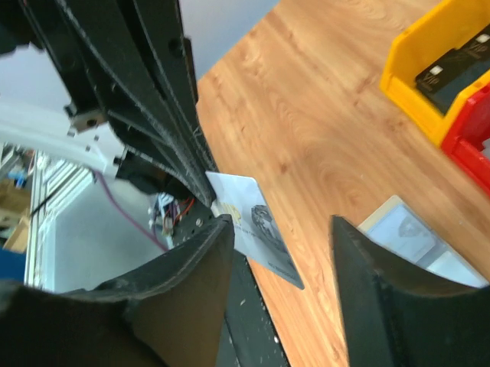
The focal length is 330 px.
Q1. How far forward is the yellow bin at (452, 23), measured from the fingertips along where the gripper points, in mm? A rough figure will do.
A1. 304

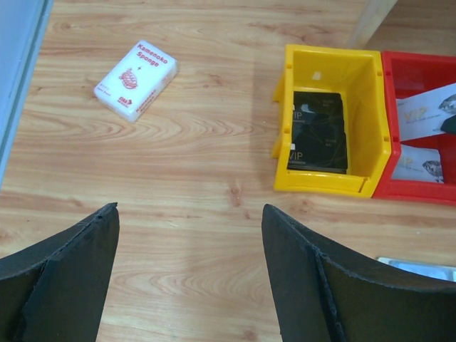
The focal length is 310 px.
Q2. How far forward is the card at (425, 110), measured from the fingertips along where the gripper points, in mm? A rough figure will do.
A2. 204

